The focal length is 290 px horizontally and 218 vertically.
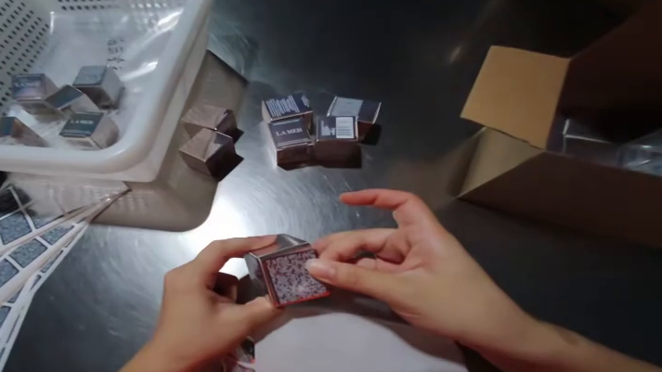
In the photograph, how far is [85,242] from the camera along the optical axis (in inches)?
10.26

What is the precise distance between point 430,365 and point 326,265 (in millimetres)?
138

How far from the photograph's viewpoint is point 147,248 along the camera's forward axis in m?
0.273

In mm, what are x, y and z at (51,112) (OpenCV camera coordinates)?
(-376, -140, 330)

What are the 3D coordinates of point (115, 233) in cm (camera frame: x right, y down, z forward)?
(-23.7, 6.8, 27.2)

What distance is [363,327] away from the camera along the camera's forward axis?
0.230m

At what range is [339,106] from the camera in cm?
35.5

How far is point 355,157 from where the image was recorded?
371 millimetres

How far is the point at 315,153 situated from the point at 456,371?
27.8cm

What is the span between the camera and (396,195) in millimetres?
213

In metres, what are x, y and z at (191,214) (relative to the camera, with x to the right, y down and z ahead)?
(-0.154, 0.041, 0.301)

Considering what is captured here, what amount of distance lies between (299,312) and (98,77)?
42.5 centimetres

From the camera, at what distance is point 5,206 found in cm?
26.3

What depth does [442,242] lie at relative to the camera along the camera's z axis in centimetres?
18.7

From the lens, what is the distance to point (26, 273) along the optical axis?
228 millimetres
